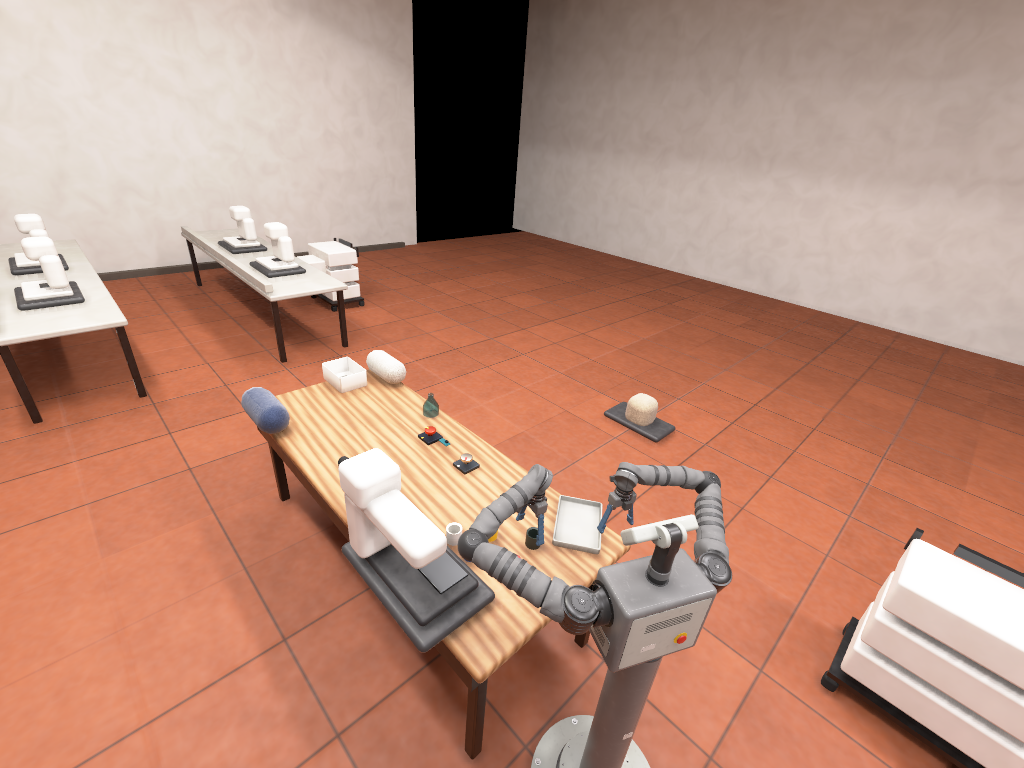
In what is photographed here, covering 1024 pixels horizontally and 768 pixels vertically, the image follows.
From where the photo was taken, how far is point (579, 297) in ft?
26.59

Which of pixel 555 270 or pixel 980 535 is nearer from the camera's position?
pixel 980 535

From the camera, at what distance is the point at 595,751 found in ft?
5.83

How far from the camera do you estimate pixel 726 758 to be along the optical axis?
2158 millimetres

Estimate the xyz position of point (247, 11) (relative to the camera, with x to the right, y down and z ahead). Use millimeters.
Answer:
(-3963, -5581, 7081)

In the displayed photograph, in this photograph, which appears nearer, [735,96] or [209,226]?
[209,226]

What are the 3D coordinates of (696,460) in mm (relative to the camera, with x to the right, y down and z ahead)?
(1631, 676, 4178)

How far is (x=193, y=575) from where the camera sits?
2.78 m

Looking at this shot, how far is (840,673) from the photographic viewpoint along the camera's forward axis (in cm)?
243.0

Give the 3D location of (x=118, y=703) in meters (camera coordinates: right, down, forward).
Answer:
(-1.804, 1.465, 2.167)

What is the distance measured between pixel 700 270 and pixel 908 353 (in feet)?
13.00

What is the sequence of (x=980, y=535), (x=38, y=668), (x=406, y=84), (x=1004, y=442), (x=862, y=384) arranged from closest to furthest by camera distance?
(x=38, y=668)
(x=980, y=535)
(x=1004, y=442)
(x=862, y=384)
(x=406, y=84)

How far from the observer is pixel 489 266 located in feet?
31.01

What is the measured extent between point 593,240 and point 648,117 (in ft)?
9.19

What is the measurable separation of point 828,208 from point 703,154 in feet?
8.21

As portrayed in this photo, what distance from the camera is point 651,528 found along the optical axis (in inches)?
52.51

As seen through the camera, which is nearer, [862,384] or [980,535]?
[980,535]

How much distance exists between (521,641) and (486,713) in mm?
792

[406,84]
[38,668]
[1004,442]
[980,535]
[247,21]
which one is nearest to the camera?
[38,668]

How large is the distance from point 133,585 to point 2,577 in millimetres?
730

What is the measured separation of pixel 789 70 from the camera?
7.83 metres

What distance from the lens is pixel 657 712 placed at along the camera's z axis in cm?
231.0

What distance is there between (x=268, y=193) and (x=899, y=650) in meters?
9.66
